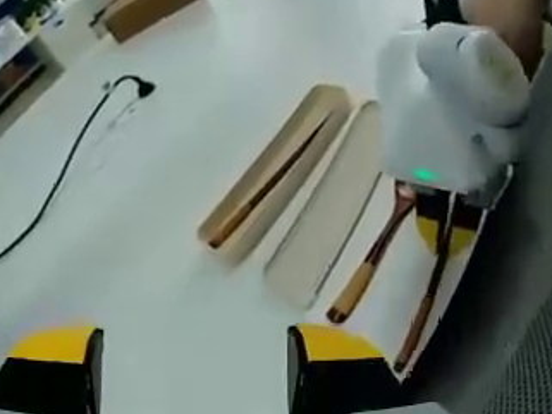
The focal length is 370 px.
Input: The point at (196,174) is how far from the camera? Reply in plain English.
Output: From the lens, the point at (196,174) is about 450 mm away.
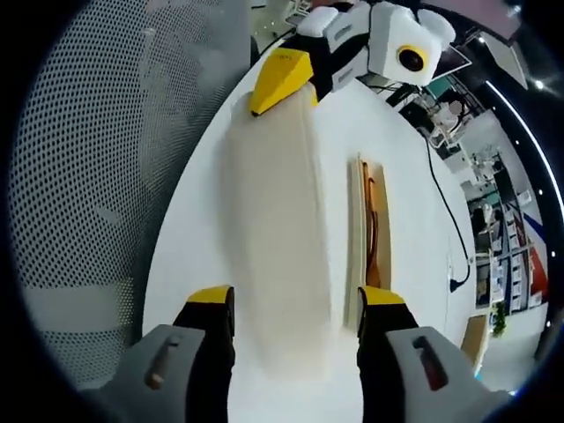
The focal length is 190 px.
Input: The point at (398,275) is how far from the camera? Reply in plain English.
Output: From the lens, the point at (398,275) is about 232 mm away.
